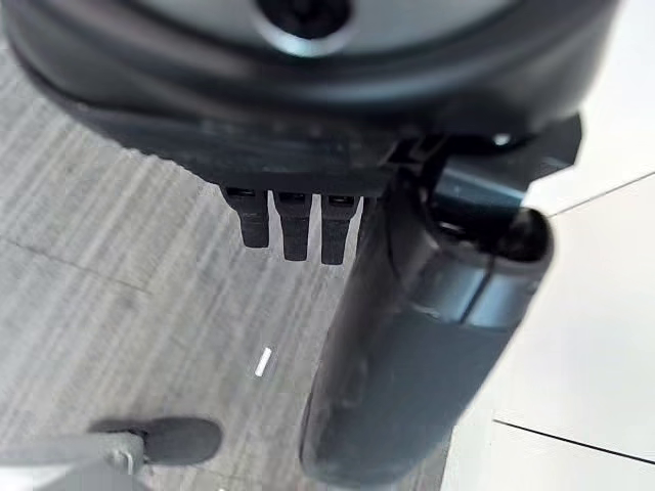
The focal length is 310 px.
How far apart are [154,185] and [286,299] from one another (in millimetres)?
320

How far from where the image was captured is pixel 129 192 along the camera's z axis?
1.828 feet

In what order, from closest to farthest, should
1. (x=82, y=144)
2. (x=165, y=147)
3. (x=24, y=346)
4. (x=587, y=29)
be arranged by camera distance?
(x=587, y=29) → (x=165, y=147) → (x=24, y=346) → (x=82, y=144)

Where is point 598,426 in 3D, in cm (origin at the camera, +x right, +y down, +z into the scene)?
(33.4, 22.1, 40.0)

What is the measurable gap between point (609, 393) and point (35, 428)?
31.82 inches

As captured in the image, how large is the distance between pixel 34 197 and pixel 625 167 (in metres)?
0.96

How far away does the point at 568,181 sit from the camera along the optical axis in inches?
21.42

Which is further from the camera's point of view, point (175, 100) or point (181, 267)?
point (181, 267)

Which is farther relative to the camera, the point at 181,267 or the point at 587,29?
the point at 181,267

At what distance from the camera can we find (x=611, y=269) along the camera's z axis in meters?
0.47

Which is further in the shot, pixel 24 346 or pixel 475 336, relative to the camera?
pixel 24 346

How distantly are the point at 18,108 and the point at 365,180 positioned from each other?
0.79 m

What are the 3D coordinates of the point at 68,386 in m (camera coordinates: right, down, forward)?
(-0.420, 0.199, 0.472)

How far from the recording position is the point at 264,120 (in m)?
0.05

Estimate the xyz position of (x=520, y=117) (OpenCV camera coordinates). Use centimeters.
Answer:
(2.7, -2.1, 4.8)

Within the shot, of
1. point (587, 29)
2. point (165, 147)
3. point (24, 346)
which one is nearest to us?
point (587, 29)

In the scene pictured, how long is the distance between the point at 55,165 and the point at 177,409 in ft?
1.54

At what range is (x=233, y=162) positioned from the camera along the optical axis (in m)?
0.07

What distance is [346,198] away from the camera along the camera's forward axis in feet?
0.38

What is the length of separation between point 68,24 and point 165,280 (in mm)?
573

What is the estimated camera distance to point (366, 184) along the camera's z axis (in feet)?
0.30

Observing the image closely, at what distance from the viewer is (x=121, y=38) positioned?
40mm

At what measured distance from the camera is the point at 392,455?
0.08 meters
